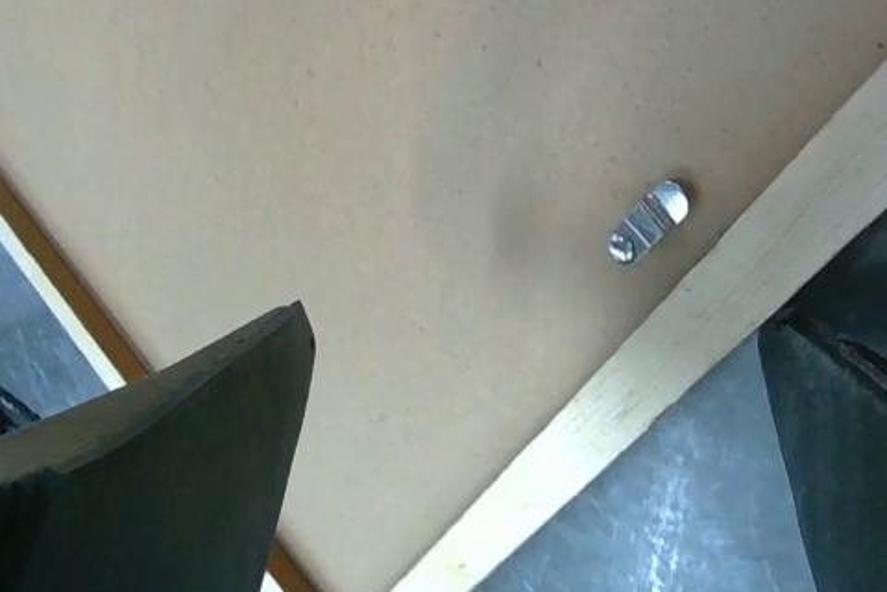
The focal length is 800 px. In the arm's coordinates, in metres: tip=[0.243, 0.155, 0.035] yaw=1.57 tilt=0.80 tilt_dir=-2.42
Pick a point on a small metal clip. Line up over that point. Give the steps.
Small metal clip: at (658, 211)
Where the gripper would land: (605, 278)
Error right in the picture ≈ 0.013 m
Error up in the picture ≈ 0.017 m
Picture right, in the arm's axes = (cos(yaw), sin(yaw)) = (cos(1.57), sin(1.57)) = (0.001, 1.000)
Picture up, in the arm's axes = (-sin(yaw), cos(yaw)) = (-1.000, 0.001)
Move = error right × picture right + error up × picture up = 0.013 × (0.001, 1.000) + 0.017 × (-1.000, 0.001) = (-0.017, 0.013) m
Target = tip + move = (0.243, 0.155) + (-0.017, 0.013) = (0.226, 0.168) m
Distance to move = √((-0.017)² + 0.013²) = 0.021 m
Lined up to begin with (within 0.02 m)? 0.021 ≥ 0.02, so no
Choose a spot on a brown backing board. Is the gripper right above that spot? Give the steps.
Brown backing board: at (342, 26)
Where the gripper would land: (605, 278)
Error right in the picture ≈ -0.072 m
Error up in the picture ≈ 0.049 m
Picture right, in the arm's axes = (cos(yaw), sin(yaw)) = (cos(1.57), sin(1.57)) = (0.001, 1.000)
Picture up, in the arm's axes = (-sin(yaw), cos(yaw)) = (-1.000, 0.001)
Move = error right × picture right + error up × picture up = -0.072 × (0.001, 1.000) + 0.049 × (-1.000, 0.001) = (-0.049, -0.072) m
Target = tip + move = (0.243, 0.155) + (-0.049, -0.072) = (0.194, 0.083) m
Distance to move = √((-0.049)² + (-0.072)²) = 0.087 m
Lined up (within 0.02 m)? 0.087 ≥ 0.02, so no
